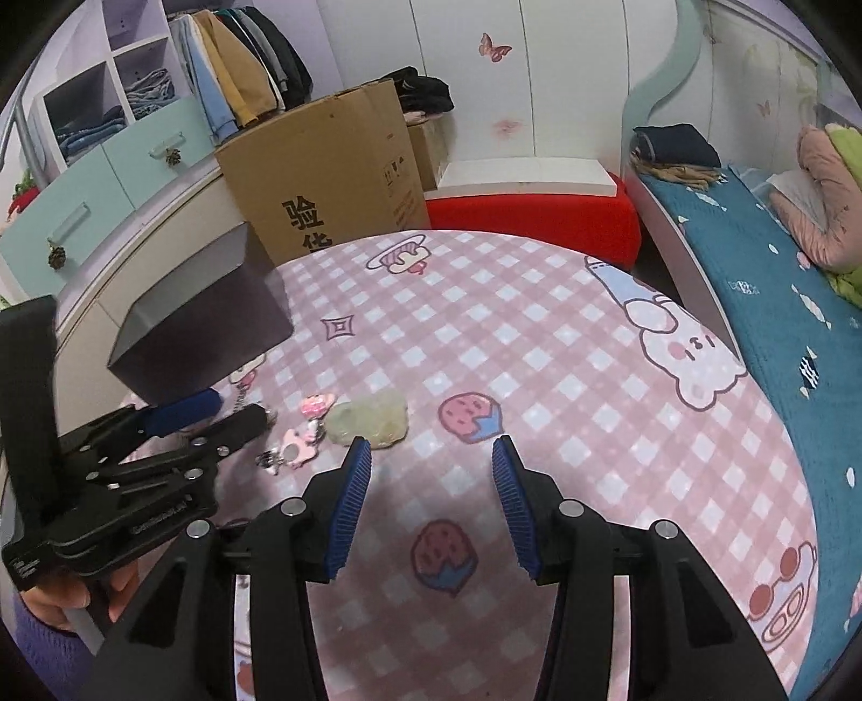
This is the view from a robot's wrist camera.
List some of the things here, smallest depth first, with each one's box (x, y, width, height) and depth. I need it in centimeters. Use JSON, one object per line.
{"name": "pink charm keychain", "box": [281, 429, 37, 41], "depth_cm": 15.9}
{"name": "dark gray box", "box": [108, 223, 186, 181], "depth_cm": 18.4}
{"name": "brown cardboard box", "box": [216, 80, 214, 185], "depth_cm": 65.7}
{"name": "black folded clothing", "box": [381, 66, 73, 48], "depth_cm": 82.5}
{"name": "brown cardboard box", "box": [408, 119, 40, 72], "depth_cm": 96.5}
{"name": "white flat box", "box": [426, 157, 191, 43], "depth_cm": 98.6}
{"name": "red storage box", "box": [427, 174, 214, 97], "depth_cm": 99.1}

